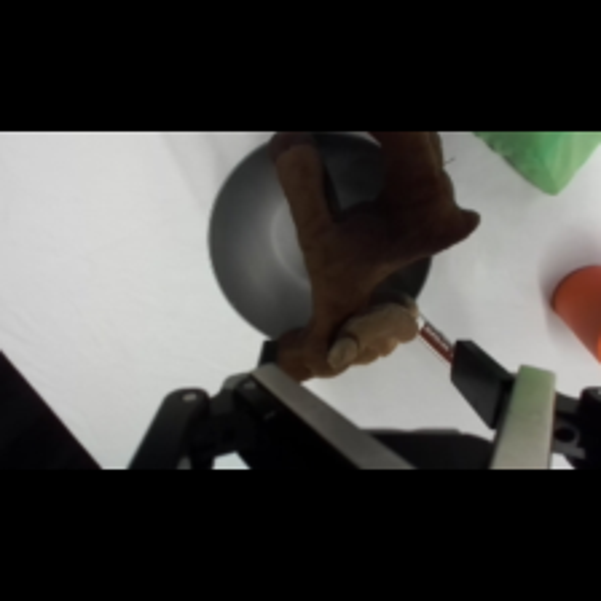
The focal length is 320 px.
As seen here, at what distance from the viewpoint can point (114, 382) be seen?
0.41m

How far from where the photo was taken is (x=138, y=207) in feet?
1.04

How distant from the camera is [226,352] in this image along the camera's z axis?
0.37m

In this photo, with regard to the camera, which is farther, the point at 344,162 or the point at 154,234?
the point at 154,234

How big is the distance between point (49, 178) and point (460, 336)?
43.6 cm

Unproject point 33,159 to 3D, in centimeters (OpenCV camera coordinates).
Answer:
(-25.7, -13.9, 31.1)

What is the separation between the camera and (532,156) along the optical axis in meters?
0.23

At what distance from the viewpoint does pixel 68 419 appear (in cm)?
45.2

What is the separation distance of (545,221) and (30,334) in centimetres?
56.6

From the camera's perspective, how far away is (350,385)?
370 millimetres

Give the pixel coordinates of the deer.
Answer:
(363, 242)

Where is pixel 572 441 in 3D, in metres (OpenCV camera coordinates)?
(0.084, 0.043, 0.101)

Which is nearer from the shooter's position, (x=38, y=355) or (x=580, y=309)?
(x=580, y=309)

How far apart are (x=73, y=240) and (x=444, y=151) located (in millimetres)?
367

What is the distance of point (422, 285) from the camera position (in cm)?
24.9

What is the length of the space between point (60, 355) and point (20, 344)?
0.176ft

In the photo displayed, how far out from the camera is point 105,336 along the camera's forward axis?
1.267ft

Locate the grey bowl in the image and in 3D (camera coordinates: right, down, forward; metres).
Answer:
(248, 256), at (-0.048, -0.043, 0.290)

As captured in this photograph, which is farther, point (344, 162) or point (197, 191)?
point (197, 191)
